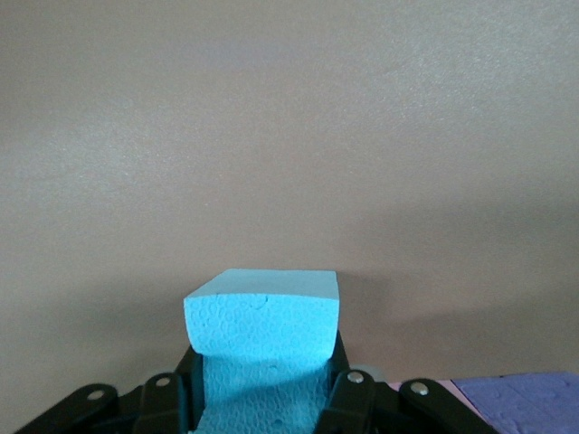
how far away is point 542,361 from the camera in this shot
Report lengths in inches. Roughly is fine. Number only. Answer: 7
the depth at point 180,51 in inches? Roughly is fine. Number only. Answer: 7
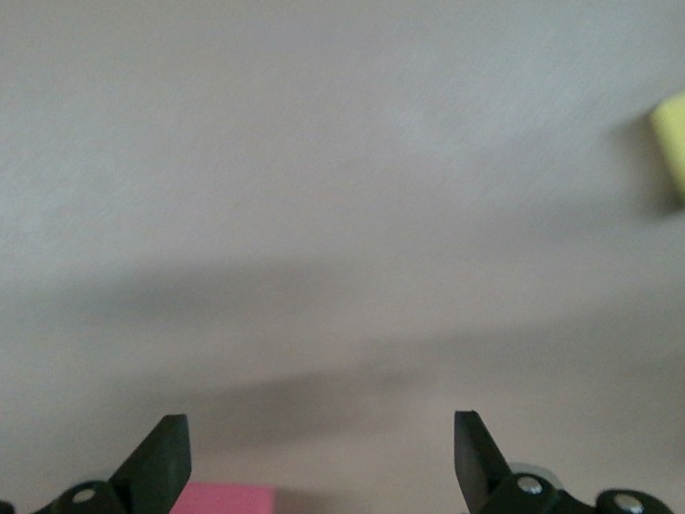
how far away is point 396,8 from the camera in this shot
Report lengths in inches. Roughly is fine. Number only. Answer: 9
the depth at point 464,54 in inches? Roughly is fine. Number only. Answer: 9
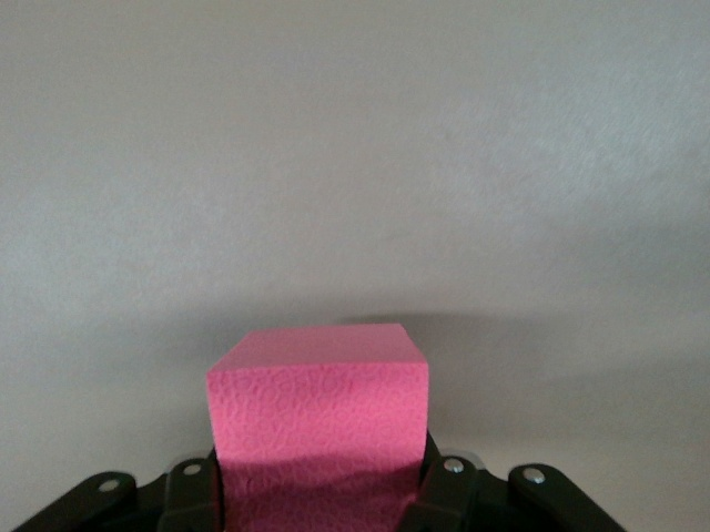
how far away is point 533,63 from the camera in this shot
Report lengths in inches. Roughly is fine. Number only. Answer: 8
the depth at point 399,167 in inches? Roughly is fine. Number only. Answer: 8
